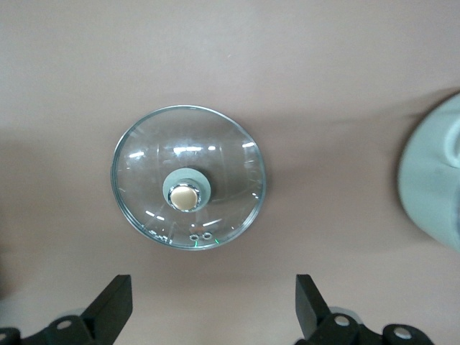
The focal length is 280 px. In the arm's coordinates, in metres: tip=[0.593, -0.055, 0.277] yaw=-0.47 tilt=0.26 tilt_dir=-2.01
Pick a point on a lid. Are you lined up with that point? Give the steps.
Lid: at (188, 177)
Spot straight below the gripper: (223, 154)
Offset right in the image ≈ -0.050 m
Offset up in the image ≈ -0.024 m
Image right, in the arm's axes = (cos(yaw), sin(yaw)) = (cos(-0.47), sin(-0.47)) = (0.892, -0.453)
Image up, in the arm's axes = (-sin(yaw), cos(yaw)) = (0.453, 0.892)
Move = offset right × image right + offset up × image up = -0.050 × (0.892, -0.453) + (-0.024) × (0.453, 0.892) = (-0.055, 0.001) m
New position = tip + move = (0.593, -0.055) + (-0.055, 0.001) = (0.538, -0.054) m
Length of the move = √((-0.055)² + 0.001²) = 0.055 m
Lined up (within 0.02 m)? 0.055 ≥ 0.02, so no
